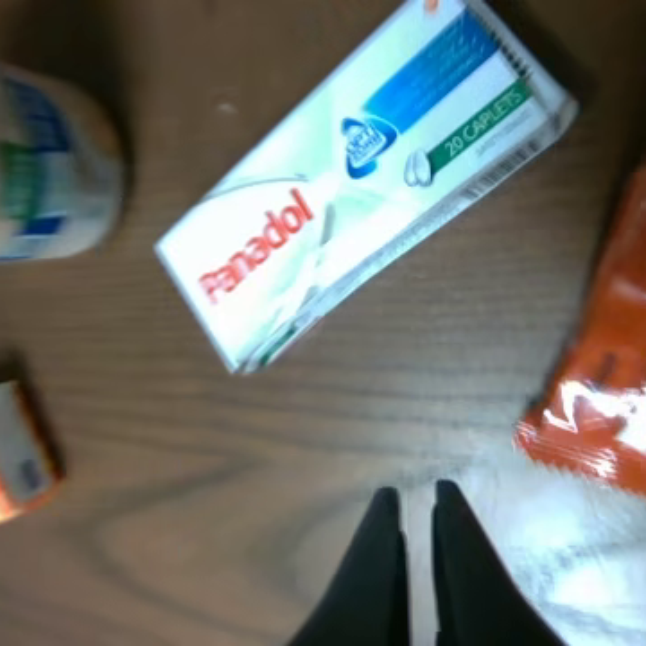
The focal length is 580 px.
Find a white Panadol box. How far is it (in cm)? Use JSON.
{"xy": [436, 110], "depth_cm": 15.4}
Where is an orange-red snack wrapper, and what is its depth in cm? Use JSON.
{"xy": [623, 422], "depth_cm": 16.2}
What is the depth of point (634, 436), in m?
0.162
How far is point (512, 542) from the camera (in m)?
0.193
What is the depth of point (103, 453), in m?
0.243
